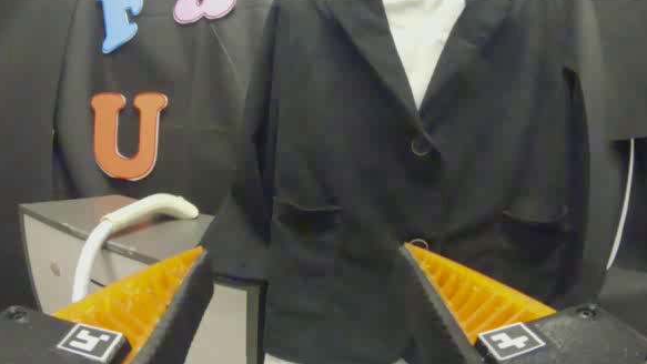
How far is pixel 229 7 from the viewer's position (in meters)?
0.86

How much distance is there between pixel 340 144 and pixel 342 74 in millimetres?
94

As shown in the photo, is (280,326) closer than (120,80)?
Yes

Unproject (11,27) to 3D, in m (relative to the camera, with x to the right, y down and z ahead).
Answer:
(-0.954, -0.465, 0.660)

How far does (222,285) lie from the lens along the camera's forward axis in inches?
16.58

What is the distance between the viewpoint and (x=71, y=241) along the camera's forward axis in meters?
0.47

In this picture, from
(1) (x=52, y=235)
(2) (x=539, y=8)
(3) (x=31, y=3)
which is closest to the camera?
(2) (x=539, y=8)

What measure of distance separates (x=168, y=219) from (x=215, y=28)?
621 mm

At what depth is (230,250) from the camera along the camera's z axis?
17.12 inches

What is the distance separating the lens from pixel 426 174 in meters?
0.37

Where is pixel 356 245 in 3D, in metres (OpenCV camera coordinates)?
(0.034, 0.077, 0.367)

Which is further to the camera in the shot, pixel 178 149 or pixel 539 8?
pixel 178 149

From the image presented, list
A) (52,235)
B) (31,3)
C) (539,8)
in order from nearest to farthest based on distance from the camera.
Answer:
(539,8), (52,235), (31,3)

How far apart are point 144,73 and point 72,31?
14.80 inches

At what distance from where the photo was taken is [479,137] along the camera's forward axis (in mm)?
359

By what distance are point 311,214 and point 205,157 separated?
25.22 inches

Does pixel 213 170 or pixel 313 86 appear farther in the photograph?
pixel 213 170

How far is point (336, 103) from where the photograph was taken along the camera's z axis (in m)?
0.40

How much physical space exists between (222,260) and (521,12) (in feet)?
1.68

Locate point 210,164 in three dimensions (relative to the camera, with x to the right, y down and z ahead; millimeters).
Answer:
(-303, -46, 930)

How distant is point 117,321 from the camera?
3.50 inches

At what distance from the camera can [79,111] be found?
939 mm

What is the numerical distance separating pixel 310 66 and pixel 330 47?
0.04 meters
